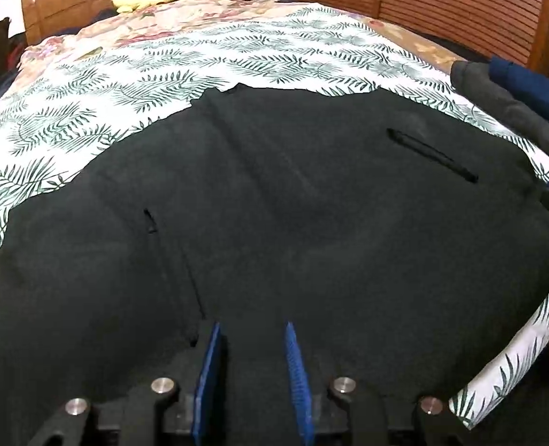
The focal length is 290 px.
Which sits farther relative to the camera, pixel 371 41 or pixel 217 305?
pixel 371 41

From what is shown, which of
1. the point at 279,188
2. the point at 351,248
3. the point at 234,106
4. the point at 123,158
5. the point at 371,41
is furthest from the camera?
the point at 371,41

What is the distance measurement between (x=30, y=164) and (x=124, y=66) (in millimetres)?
369

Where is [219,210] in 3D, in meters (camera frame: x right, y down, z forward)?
(-0.031, -0.007, 0.164)

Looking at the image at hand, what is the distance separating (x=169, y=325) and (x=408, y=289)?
112 millimetres

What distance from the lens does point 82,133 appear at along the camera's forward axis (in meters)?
0.324

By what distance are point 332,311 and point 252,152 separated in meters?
0.126

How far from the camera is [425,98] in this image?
418mm

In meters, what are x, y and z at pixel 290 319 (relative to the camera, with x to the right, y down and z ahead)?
(0.007, 0.041, 0.120)

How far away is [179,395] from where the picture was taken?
67 mm

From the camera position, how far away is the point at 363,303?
124mm

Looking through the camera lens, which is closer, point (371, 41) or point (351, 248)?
point (351, 248)

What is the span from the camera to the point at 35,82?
0.579 m

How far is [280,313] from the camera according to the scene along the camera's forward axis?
122 mm

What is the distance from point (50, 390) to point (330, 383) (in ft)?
0.414

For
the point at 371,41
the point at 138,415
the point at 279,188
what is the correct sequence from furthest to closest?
the point at 371,41
the point at 279,188
the point at 138,415

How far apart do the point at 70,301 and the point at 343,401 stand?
0.133m

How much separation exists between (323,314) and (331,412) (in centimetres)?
5.8

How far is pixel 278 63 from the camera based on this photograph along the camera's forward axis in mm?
479

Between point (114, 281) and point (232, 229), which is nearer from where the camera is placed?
point (114, 281)

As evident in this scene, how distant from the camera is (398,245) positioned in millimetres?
144

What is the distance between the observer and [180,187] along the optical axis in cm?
18.0

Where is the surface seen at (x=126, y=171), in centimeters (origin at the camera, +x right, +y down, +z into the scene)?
(-10.9, -4.1, 19.6)
